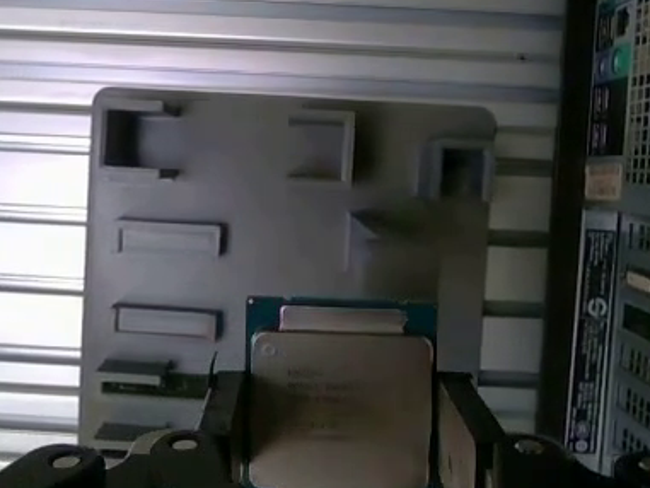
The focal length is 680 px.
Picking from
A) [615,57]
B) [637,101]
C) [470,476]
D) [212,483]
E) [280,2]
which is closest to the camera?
[212,483]

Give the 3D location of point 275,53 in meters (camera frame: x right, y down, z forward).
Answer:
(-0.027, -0.104, 0.361)

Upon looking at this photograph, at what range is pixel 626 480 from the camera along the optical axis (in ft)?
0.360

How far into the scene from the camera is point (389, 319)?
0.542ft

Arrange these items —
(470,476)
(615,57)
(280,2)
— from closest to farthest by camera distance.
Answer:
(470,476) → (615,57) → (280,2)

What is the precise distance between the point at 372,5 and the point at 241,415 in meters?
0.273

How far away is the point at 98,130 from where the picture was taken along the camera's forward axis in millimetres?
319

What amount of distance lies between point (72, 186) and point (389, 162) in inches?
6.90

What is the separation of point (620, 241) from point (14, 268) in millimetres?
328

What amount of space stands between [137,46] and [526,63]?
0.213m

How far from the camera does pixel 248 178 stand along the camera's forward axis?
361 mm

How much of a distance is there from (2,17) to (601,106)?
12.63 inches

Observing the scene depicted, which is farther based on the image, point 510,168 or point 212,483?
point 510,168

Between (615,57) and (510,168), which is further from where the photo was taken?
(510,168)

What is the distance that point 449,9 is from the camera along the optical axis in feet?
1.185

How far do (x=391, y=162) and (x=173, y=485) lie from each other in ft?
0.923

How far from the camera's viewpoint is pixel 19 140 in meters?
0.362

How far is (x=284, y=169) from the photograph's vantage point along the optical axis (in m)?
0.362

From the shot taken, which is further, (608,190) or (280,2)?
(280,2)

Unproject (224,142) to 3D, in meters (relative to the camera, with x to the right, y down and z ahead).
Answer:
(-0.055, -0.055, 0.359)

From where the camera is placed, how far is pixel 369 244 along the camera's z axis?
0.369 metres

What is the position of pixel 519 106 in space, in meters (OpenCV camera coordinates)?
(0.106, -0.075, 0.369)

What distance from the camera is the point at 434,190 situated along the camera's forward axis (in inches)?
13.01
